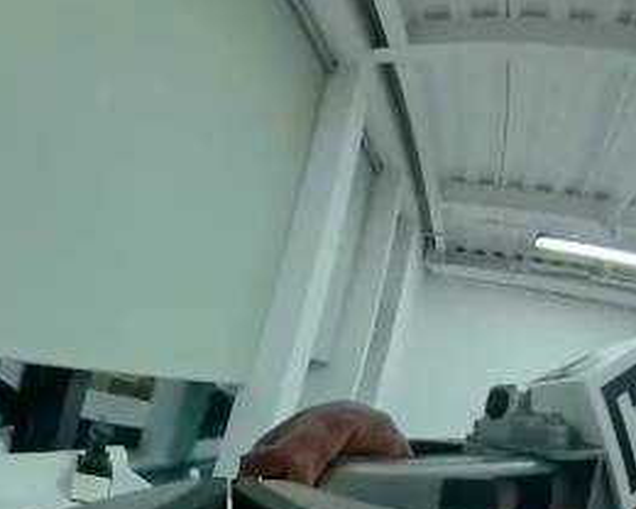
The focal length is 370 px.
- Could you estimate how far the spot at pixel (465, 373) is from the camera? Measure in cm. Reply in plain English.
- The spot at pixel (465, 373) appears at a camera distance of 413 cm.
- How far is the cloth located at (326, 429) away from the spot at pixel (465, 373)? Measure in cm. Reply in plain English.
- A straight line from the cloth located at (326, 429) to the spot at pixel (465, 373) would be 450 cm long.
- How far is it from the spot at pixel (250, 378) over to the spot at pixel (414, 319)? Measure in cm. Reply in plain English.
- The distance of the spot at pixel (250, 378) from the spot at pixel (414, 319) is about 332 cm.
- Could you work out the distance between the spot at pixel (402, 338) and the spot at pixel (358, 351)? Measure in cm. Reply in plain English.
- The spot at pixel (402, 338) and the spot at pixel (358, 351) are 160 cm apart.
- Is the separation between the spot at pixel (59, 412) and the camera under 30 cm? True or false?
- False
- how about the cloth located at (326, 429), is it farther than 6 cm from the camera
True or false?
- True
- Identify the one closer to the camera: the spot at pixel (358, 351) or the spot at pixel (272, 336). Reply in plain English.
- Of the spot at pixel (272, 336) and the spot at pixel (358, 351), the one nearer the lens is the spot at pixel (272, 336).
